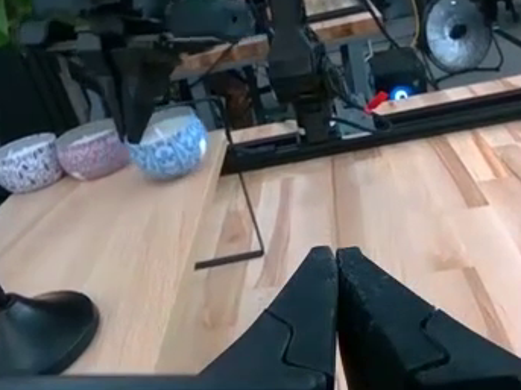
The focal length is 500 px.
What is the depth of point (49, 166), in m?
0.438
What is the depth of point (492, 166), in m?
0.598
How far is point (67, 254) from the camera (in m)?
0.327
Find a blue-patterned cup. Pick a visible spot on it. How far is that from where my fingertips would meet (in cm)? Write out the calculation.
Where the fingertips would meet: at (344, 275), depth ≈ 10.9 cm
Blue-patterned cup: at (169, 152), depth ≈ 39.9 cm
Ahead = object depth − fingertip depth = 39.9 − 10.9 = 29.0 cm
Right of the fingertips ≈ -11.2 cm
Down from the fingertips ≈ -4.9 cm
Distance = √(ahead² + right² + down²) = √(29.0² + (-11.2)² + (-4.9)²) = 31.5 cm
